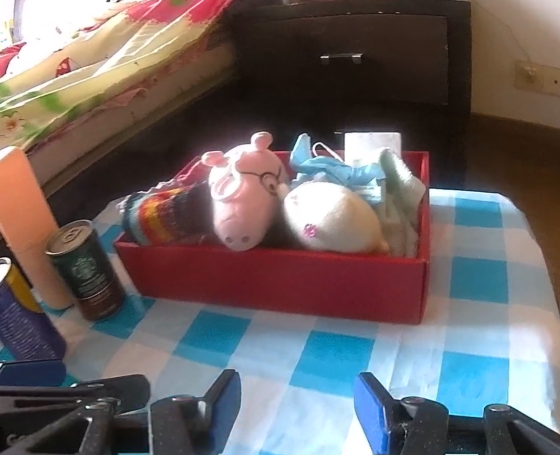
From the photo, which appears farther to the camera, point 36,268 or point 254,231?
point 36,268

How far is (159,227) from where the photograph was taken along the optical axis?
0.319 meters

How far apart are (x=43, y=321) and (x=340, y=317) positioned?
0.889 feet

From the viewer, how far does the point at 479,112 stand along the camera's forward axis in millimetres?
1069

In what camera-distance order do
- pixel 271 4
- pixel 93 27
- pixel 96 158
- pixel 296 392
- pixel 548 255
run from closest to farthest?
pixel 296 392
pixel 96 158
pixel 548 255
pixel 271 4
pixel 93 27

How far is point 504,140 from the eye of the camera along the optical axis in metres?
1.056

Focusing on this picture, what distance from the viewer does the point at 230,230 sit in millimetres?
291

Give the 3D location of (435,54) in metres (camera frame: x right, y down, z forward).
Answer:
(0.303, -0.359, 0.694)

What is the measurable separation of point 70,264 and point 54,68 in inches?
24.92

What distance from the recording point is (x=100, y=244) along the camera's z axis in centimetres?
34.8

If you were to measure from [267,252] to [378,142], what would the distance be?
0.595ft

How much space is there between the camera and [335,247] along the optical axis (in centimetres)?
27.5

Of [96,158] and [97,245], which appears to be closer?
[97,245]

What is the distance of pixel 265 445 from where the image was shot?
0.774ft

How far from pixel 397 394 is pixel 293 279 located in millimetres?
119

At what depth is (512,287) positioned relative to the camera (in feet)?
1.000

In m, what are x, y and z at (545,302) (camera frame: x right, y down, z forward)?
(0.234, 0.057, 0.284)

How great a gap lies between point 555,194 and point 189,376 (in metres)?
1.014

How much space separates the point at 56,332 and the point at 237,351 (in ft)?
0.611

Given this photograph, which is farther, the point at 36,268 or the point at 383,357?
the point at 36,268

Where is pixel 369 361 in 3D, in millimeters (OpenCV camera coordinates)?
(68, 100, 278)

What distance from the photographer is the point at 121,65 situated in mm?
632

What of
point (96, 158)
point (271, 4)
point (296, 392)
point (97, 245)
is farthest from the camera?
point (271, 4)
